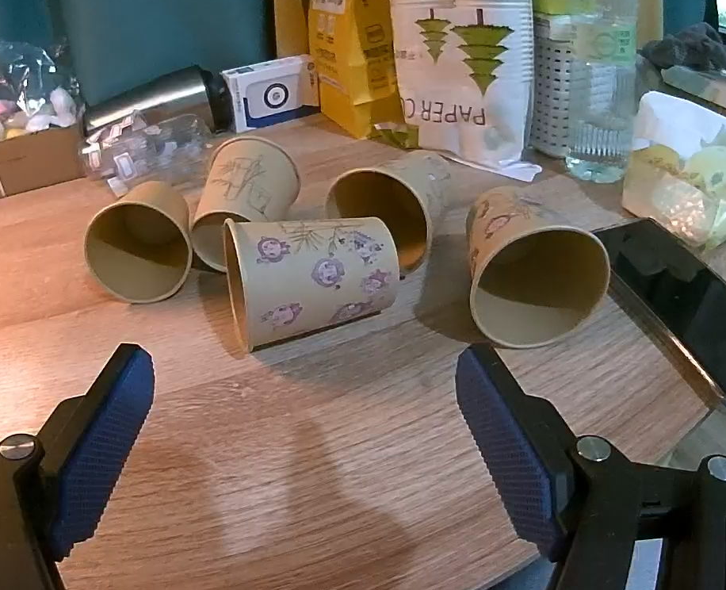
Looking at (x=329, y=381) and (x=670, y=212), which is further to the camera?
(x=670, y=212)

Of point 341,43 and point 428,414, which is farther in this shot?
point 341,43

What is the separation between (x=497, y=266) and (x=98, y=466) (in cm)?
25.7

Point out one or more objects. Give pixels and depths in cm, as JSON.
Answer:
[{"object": "paper cups", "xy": [312, 289], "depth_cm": 23.4}]

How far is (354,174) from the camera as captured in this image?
0.933ft

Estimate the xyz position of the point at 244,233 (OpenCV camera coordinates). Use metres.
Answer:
(-0.057, -0.029, 0.228)

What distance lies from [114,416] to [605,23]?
410 mm

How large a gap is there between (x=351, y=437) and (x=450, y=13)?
1.138 feet

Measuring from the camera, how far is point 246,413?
0.742ft

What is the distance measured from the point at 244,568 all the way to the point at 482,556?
89 millimetres

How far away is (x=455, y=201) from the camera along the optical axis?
15.18 inches

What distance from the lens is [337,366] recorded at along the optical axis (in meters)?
0.25

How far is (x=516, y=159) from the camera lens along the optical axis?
0.42 metres

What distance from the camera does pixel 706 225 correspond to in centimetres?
28.0

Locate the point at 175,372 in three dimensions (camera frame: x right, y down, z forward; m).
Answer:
(-0.099, 0.044, 0.247)

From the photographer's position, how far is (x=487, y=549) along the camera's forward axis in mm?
168

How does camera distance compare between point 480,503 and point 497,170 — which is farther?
point 497,170

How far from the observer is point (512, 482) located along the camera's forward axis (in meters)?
0.09
